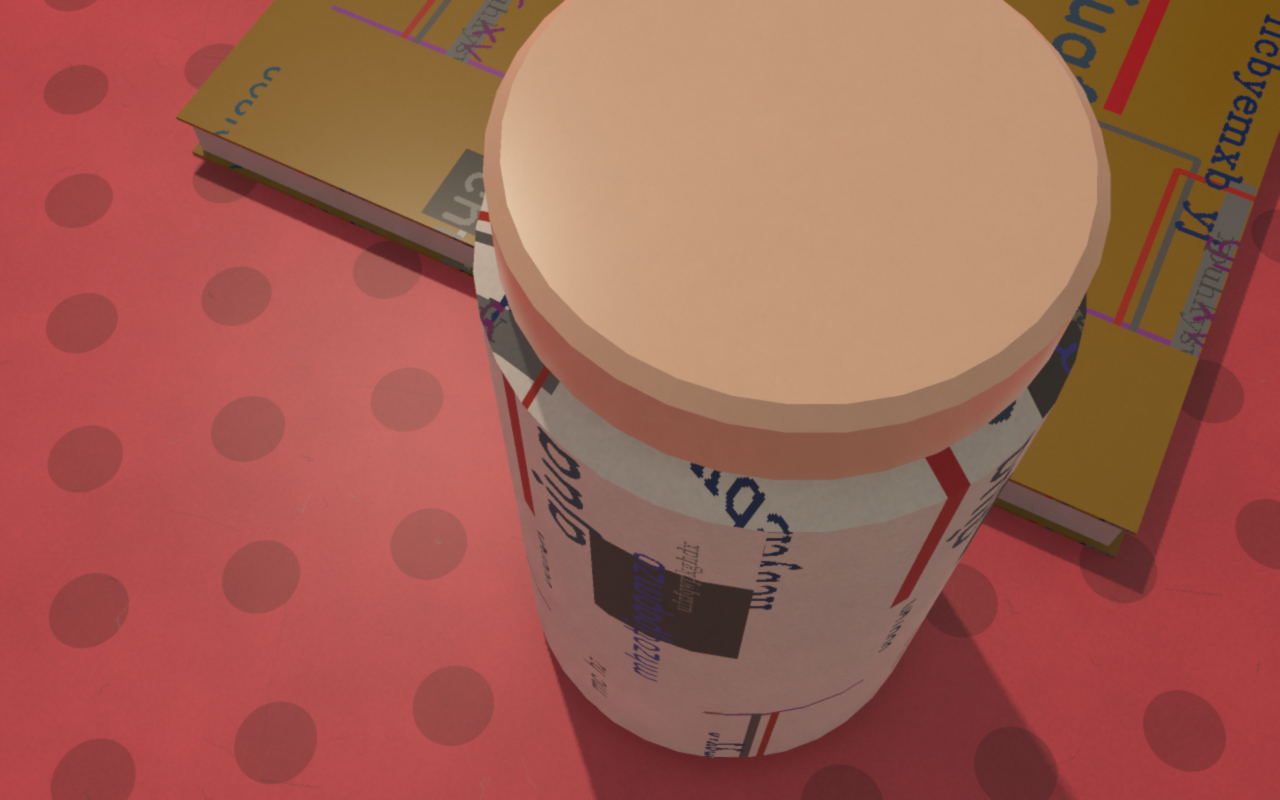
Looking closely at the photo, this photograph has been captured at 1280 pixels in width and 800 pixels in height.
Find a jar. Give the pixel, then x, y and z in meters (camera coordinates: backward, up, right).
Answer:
[773,334], at (-0.130, 0.006, 0.013)

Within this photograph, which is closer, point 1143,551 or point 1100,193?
point 1100,193

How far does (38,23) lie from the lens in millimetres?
322

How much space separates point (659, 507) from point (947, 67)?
0.188 feet

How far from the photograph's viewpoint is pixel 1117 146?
290 mm

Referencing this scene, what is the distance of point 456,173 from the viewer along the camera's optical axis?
28.5 centimetres

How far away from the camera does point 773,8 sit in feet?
0.490

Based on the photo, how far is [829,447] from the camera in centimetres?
13.0

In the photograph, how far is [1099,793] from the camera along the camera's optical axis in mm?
239

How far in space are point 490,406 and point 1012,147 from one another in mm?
153

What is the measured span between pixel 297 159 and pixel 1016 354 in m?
0.198

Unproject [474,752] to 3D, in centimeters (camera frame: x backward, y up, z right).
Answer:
(-24.1, -6.4, -3.0)

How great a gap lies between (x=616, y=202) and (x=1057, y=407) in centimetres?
15.0

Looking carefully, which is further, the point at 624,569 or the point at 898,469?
the point at 624,569

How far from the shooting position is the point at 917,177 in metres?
0.139

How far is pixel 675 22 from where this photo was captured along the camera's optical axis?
148 mm

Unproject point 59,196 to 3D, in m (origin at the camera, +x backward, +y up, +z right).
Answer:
(-0.298, 0.045, -0.130)

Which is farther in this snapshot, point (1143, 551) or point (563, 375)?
point (1143, 551)
